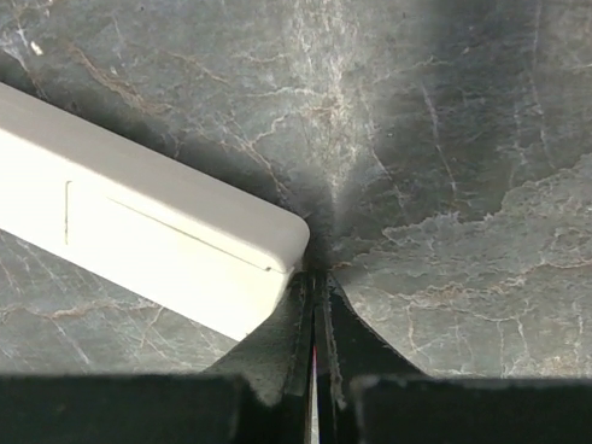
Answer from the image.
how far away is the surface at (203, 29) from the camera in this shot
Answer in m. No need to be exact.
~0.12 metres
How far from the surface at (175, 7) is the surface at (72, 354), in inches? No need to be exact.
~6 inches
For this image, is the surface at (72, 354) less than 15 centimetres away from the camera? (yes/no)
No
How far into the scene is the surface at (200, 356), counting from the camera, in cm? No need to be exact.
~19 centimetres
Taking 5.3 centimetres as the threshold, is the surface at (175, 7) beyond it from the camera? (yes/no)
Yes
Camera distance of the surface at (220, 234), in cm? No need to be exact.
~13 centimetres
